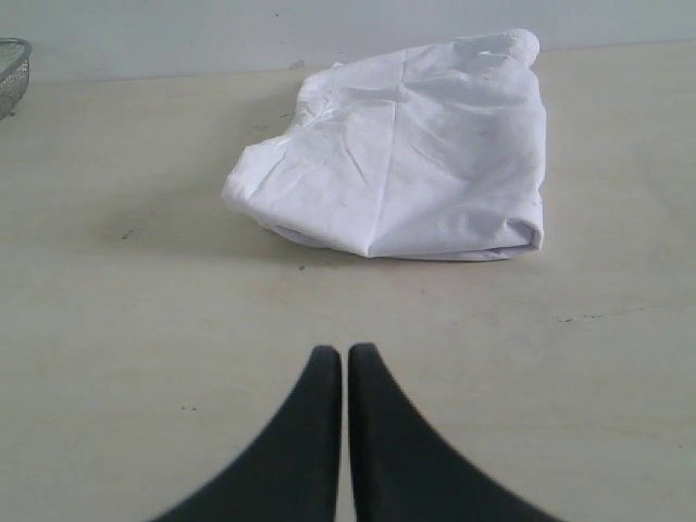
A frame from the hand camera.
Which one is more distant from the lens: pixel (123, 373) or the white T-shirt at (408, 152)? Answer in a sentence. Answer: It would be the white T-shirt at (408, 152).
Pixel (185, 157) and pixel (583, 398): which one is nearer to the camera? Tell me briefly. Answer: Pixel (583, 398), by the look of it.
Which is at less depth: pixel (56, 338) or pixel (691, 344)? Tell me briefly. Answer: Pixel (691, 344).
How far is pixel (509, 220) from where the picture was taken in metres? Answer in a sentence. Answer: Its depth is about 0.337 m.
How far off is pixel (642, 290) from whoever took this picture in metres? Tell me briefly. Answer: Maybe 0.324 m.
